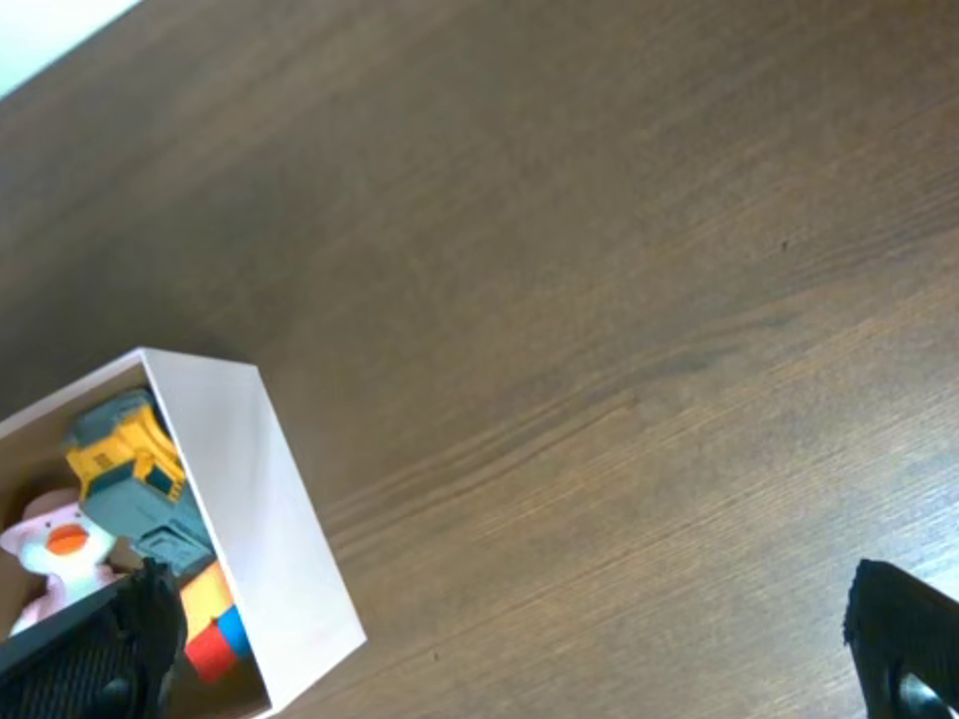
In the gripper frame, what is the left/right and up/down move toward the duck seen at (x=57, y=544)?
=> Left by 260 millimeters / down by 184 millimeters
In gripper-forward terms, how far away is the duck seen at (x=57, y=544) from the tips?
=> 227 millimeters
